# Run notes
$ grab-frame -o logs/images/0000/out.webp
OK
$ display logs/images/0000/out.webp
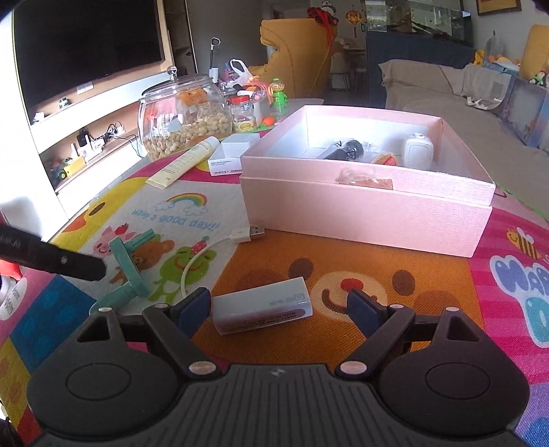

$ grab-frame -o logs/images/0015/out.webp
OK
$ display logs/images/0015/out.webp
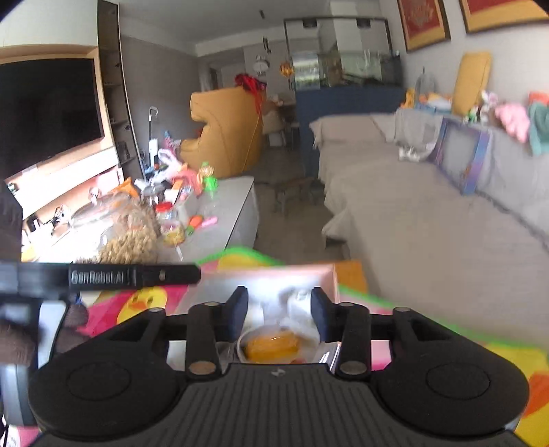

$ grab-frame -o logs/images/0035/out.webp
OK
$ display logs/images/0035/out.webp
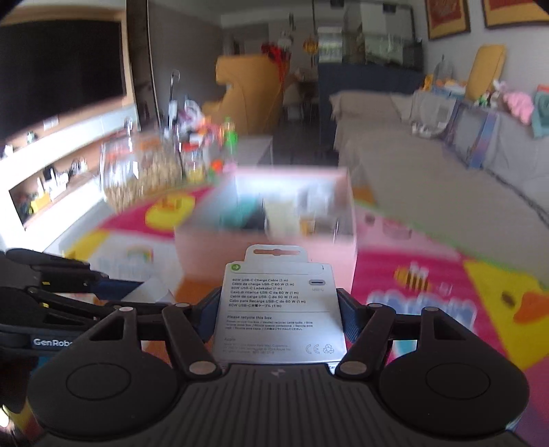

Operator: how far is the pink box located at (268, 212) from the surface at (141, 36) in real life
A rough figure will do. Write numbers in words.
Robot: Three hundred twenty-eight centimetres.
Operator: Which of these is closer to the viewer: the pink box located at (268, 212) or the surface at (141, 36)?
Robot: The pink box located at (268, 212).
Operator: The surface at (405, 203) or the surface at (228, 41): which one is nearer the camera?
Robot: The surface at (405, 203).
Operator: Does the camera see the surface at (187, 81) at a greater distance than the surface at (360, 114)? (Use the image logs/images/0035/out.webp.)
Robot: Yes.
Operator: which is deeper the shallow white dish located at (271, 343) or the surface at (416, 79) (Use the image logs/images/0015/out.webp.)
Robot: The surface at (416, 79).
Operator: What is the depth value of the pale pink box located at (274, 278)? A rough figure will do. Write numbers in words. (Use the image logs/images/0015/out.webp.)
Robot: Thirty-five centimetres.
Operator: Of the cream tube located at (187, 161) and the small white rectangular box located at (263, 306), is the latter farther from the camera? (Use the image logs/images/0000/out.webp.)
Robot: No.
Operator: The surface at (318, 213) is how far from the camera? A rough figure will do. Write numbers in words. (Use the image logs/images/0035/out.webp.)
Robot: Thirty-eight centimetres.
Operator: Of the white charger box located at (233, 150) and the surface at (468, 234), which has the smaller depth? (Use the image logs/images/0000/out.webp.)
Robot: The surface at (468, 234).
